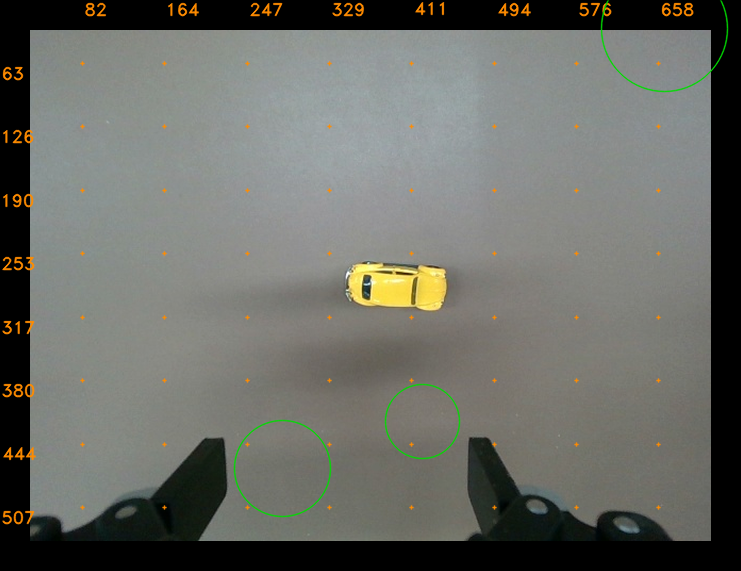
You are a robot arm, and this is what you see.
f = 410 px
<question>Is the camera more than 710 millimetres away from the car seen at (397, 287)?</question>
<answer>No</answer>
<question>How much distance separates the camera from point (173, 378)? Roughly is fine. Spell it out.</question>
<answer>Four hundred seventy-nine millimetres</answer>
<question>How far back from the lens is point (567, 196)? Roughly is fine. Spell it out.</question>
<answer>Four hundred forty-two millimetres</answer>
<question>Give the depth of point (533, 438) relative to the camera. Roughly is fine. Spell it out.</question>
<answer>Five hundred one millimetres</answer>
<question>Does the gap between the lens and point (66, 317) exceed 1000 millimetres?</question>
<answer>No</answer>
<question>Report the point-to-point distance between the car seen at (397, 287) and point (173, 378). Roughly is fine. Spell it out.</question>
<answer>Two hundred eighty-five millimetres</answer>
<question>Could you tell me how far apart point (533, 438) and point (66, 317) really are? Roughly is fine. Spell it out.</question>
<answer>Five hundred sixty-five millimetres</answer>
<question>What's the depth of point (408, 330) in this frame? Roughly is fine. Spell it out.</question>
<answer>Four hundred seventy-one millimetres</answer>
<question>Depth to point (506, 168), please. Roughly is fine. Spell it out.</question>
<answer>Four hundred thirty-five millimetres</answer>
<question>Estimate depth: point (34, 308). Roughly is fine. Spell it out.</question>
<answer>Four hundred sixty millimetres</answer>
